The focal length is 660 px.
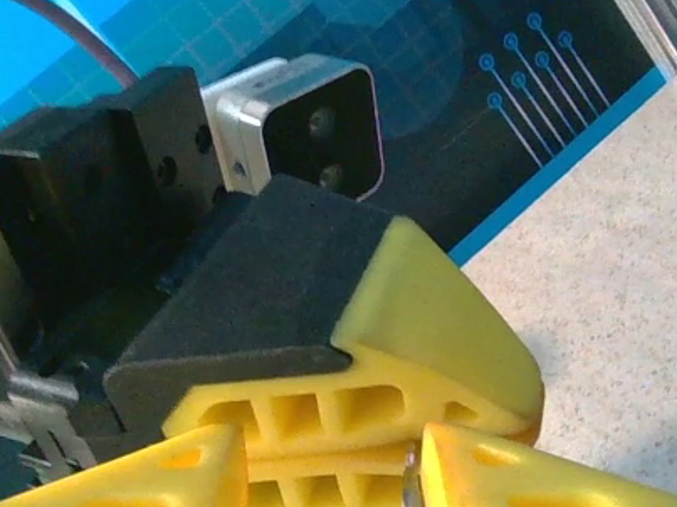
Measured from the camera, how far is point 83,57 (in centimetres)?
62.0

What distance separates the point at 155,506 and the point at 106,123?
0.253 ft

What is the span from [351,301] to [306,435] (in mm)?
24

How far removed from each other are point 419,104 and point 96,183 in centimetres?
61.9

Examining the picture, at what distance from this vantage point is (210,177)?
15.1 cm

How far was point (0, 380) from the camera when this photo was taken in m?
0.122

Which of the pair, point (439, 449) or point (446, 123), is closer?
point (439, 449)

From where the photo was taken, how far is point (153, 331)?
0.343 ft

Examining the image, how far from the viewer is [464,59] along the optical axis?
2.335 feet

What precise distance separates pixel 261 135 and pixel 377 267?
71 mm

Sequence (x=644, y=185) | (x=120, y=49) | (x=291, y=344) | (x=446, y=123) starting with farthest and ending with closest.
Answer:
(x=446, y=123), (x=120, y=49), (x=644, y=185), (x=291, y=344)

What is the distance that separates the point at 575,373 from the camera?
430mm

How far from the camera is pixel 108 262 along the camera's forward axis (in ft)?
0.419

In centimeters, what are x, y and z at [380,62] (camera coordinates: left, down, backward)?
(-4.5, -20.3, -69.0)

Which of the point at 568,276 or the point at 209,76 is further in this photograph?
the point at 209,76

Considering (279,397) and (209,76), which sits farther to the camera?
(209,76)

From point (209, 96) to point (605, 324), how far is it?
1.169 ft

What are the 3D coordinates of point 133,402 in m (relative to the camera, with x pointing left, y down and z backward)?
(0.032, 0.023, -0.104)

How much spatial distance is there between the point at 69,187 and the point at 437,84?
0.637 m

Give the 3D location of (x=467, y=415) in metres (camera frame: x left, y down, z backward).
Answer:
(-0.021, 0.026, -0.110)

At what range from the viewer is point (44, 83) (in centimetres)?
61.6

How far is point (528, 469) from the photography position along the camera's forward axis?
7.7 centimetres

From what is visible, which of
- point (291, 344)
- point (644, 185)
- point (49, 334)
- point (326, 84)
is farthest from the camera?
point (644, 185)
